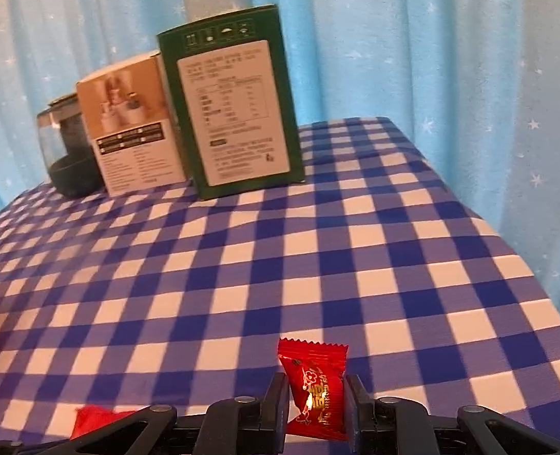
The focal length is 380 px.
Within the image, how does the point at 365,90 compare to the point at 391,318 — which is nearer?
the point at 391,318

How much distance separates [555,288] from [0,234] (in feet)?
3.722

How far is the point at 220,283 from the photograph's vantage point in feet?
1.014

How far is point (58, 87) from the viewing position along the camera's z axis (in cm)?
84.8

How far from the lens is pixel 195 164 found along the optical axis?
430mm

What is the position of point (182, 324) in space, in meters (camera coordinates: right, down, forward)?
(-0.074, 0.071, 0.277)

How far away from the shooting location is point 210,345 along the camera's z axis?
25.3cm

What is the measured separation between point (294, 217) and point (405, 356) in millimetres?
187

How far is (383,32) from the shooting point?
1.891 ft

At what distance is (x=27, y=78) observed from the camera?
0.849m

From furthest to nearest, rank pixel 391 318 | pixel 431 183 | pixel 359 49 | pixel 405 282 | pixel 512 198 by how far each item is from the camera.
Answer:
pixel 512 198 > pixel 359 49 > pixel 431 183 > pixel 405 282 > pixel 391 318

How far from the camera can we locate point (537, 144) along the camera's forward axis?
0.591 metres

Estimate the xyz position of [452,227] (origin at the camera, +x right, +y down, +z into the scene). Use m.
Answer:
(0.149, -0.004, 0.313)

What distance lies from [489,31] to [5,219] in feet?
3.076

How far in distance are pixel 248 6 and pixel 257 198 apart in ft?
1.300

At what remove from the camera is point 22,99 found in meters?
0.880

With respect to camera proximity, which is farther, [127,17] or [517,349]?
[127,17]

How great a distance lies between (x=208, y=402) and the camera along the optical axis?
0.695 ft

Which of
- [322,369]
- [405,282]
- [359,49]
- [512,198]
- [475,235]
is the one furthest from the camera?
[512,198]

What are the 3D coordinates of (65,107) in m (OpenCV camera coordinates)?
(-0.347, -0.206, 0.534)

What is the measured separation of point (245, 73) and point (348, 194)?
167 mm

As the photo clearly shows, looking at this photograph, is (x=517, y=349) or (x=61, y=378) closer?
(x=517, y=349)

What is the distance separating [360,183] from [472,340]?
23.8cm
